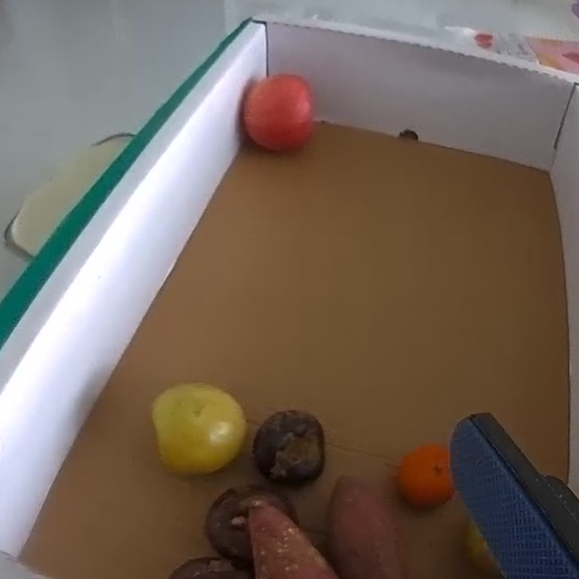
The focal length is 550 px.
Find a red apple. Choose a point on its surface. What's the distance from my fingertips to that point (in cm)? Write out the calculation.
Where the fingertips would meet: pixel (219, 400), depth ≈ 13.1 cm
Red apple: pixel (279, 111), depth ≈ 44.2 cm
Ahead = object depth − fingertip depth = 44.2 − 13.1 = 31.1 cm
Right of the fingertips ≈ 4.9 cm
Down from the fingertips ≈ -15.5 cm
Total distance = √(ahead² + right² + down²) = √(31.1² + 4.9² + (-15.5)²) = 35.1 cm
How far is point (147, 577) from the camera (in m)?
0.248
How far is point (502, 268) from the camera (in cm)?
37.7
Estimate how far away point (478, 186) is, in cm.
43.9
